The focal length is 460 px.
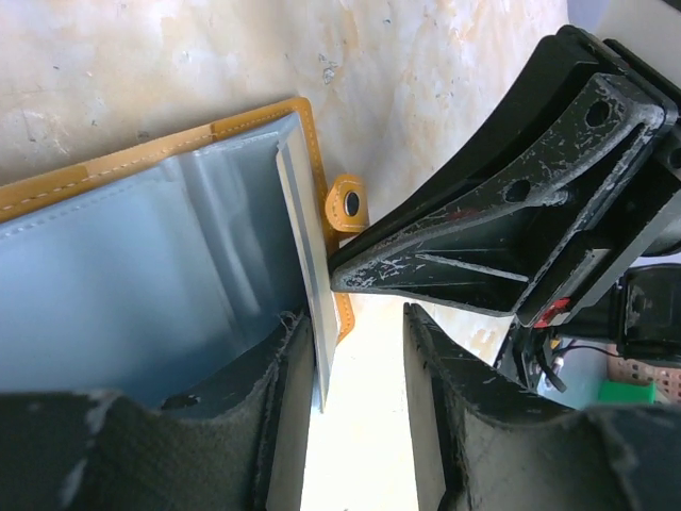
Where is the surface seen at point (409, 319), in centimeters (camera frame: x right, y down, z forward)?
(1.9, 1.8, 12.7)

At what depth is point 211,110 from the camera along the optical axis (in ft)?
0.493

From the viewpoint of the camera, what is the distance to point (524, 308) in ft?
0.627

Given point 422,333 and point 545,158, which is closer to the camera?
point 422,333

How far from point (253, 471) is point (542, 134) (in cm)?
14.6

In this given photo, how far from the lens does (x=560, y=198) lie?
15.4cm

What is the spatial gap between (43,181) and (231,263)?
0.185 feet

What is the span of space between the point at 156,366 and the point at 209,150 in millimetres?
65

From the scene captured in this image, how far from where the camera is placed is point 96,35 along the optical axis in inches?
4.79

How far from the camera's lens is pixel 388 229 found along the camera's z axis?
0.178m

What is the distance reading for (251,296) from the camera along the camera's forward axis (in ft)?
0.515

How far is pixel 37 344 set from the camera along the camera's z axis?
0.107 metres

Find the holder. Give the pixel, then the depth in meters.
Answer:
[60, 181], 0.113 meters

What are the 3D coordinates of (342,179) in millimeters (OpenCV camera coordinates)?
(1, -29, 173)

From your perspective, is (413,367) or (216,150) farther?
(216,150)

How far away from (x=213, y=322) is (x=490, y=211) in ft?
0.324

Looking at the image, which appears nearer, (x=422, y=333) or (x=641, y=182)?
(x=422, y=333)

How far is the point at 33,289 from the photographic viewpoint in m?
0.105
